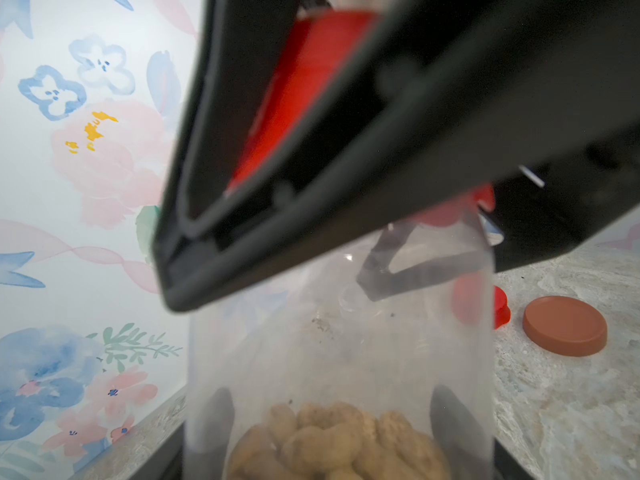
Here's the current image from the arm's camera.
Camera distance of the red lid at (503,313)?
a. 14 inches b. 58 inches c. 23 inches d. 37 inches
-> a. 14 inches
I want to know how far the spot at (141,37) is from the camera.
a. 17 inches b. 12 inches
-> a. 17 inches
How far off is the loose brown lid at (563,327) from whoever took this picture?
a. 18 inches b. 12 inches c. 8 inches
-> b. 12 inches
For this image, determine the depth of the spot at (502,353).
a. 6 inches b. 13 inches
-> b. 13 inches
